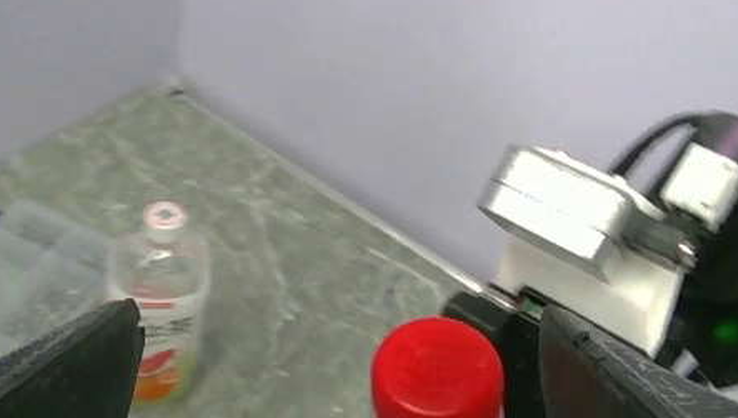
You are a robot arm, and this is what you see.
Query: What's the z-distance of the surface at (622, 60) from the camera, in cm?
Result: Approximately 73.5cm
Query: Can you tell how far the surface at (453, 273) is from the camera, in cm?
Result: Approximately 91.9cm
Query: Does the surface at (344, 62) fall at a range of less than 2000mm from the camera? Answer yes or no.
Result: Yes
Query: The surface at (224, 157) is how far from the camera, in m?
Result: Approximately 0.955m
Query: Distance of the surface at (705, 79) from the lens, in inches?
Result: Approximately 27.7in
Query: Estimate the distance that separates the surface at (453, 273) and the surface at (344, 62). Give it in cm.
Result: Approximately 30.1cm
